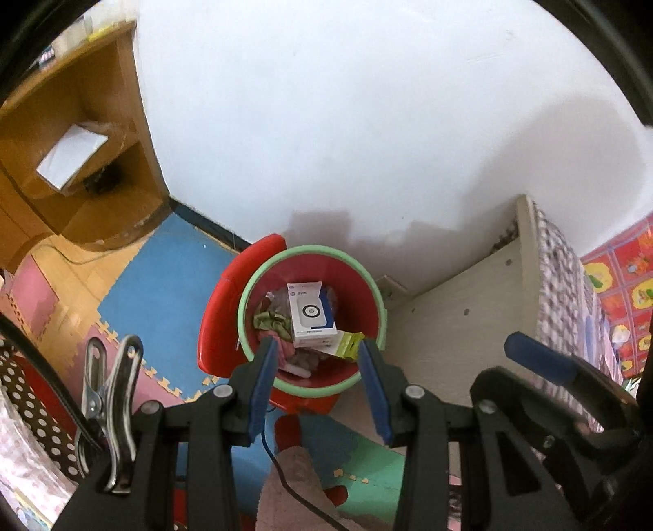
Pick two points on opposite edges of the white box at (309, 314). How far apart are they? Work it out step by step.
True size ≈ 7.3 cm
Opposite edges: (291, 316), (331, 312)
Size in pixels = √((331 - 291)² + (316 - 312)²) = 40 px
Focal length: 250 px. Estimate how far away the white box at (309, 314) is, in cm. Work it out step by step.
Depth = focal length · true size / size in pixels = 250 · 7.3 / 40 = 45.6 cm
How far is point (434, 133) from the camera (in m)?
0.266
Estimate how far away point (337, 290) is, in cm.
51.7
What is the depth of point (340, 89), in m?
0.271
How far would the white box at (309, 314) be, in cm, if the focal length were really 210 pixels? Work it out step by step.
Depth = focal length · true size / size in pixels = 210 · 7.3 / 40 = 38.3 cm
